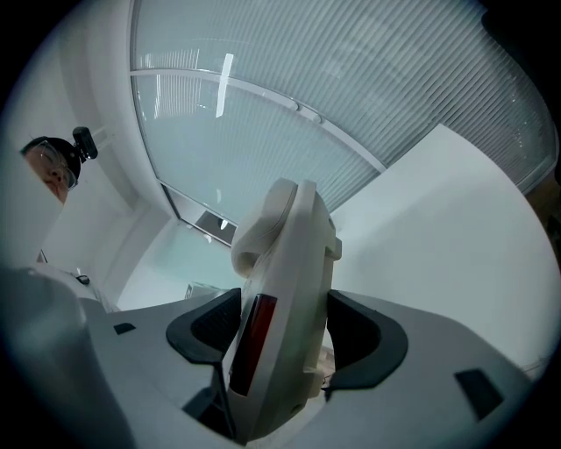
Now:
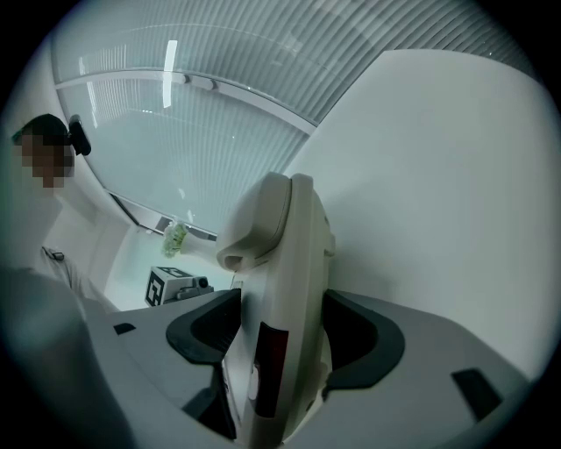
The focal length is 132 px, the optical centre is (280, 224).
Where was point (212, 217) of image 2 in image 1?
hidden
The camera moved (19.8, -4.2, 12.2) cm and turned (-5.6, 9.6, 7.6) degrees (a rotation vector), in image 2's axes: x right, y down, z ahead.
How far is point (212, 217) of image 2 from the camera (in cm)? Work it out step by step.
In image 1: hidden, so can't triangulate
Estimated depth: about 87.7 cm
